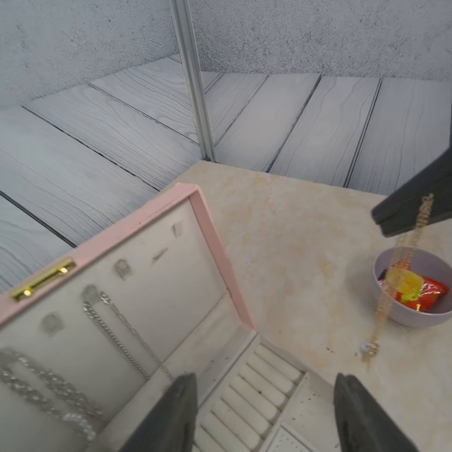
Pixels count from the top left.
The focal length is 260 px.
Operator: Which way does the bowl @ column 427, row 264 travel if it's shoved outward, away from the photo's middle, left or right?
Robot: right
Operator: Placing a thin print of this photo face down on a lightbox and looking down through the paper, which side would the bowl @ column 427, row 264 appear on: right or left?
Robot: left
